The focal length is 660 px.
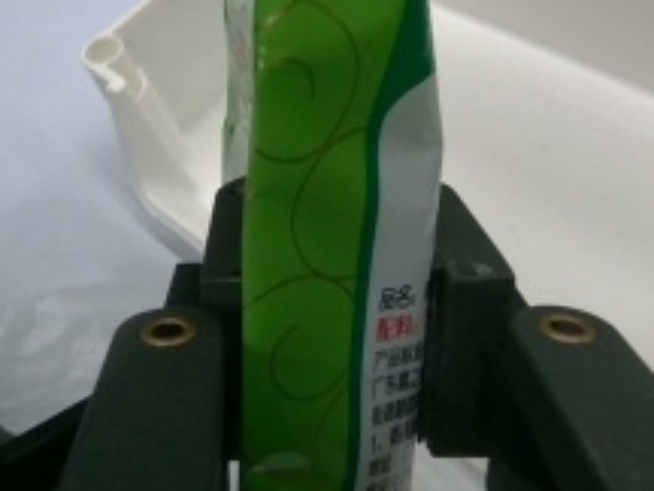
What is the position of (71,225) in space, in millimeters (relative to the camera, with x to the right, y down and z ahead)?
(-130, -10, 328)

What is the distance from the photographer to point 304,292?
7.3 cm

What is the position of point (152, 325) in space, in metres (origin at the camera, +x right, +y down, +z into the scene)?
(-0.020, 0.009, 0.075)

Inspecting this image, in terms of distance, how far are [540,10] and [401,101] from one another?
0.977 ft

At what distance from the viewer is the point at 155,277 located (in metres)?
0.31

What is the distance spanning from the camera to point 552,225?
29.3 cm

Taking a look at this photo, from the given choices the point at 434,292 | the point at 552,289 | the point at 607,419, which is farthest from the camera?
the point at 552,289

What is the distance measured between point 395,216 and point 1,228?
1.035 feet

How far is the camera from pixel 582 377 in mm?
68

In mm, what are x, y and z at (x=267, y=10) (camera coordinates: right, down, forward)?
(-6, -23, 64)

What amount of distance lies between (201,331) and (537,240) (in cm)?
24.1

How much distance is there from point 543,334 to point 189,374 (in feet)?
0.13

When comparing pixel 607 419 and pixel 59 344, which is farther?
pixel 59 344

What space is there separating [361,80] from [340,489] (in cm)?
4.9

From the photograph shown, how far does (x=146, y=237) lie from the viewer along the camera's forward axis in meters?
0.32

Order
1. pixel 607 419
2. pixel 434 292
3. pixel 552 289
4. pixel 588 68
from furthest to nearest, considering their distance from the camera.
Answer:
pixel 588 68 → pixel 552 289 → pixel 434 292 → pixel 607 419

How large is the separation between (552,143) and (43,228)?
0.26 meters

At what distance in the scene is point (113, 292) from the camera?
30.4 centimetres

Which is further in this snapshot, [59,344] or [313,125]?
[59,344]

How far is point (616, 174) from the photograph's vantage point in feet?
0.99

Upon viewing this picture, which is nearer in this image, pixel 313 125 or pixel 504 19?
pixel 313 125

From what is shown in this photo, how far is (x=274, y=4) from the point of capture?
64 millimetres

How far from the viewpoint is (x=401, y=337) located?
7.8 cm
